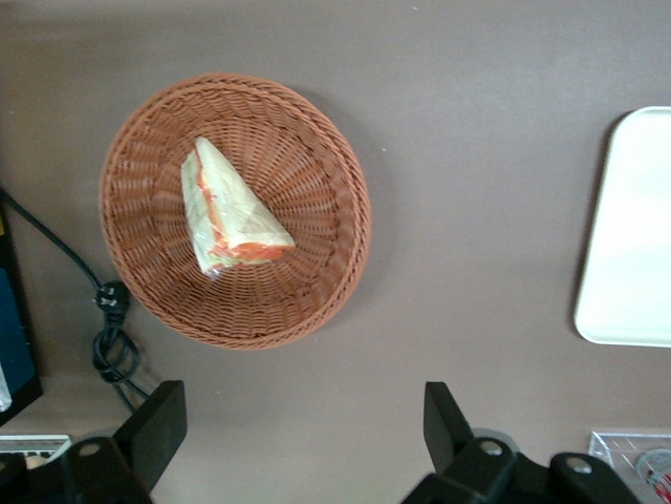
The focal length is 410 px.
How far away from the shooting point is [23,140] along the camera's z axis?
47.4cm

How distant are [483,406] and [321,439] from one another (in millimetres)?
223

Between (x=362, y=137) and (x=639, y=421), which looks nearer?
(x=362, y=137)

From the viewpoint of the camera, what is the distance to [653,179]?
433mm

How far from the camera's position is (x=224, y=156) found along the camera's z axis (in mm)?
449

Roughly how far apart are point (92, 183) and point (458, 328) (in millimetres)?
475

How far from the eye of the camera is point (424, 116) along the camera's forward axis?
43.5 cm

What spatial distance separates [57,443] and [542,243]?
27.96 inches

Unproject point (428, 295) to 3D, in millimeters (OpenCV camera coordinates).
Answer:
(108, 46, 491)

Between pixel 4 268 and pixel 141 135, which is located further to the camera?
pixel 4 268

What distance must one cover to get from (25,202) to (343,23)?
0.433 meters

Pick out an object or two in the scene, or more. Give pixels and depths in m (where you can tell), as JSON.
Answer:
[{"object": "basket", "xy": [336, 168], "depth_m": 0.423}, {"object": "black cable", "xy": [110, 335]}, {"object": "sandwich", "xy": [232, 210], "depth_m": 0.385}]

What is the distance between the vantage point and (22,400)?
514mm

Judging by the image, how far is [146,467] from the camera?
4.63 inches

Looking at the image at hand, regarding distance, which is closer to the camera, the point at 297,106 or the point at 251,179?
the point at 297,106

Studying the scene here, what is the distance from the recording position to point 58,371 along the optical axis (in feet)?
1.846

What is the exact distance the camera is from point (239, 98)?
0.408 m

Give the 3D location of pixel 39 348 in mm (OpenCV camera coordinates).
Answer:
(-410, 124, 554)
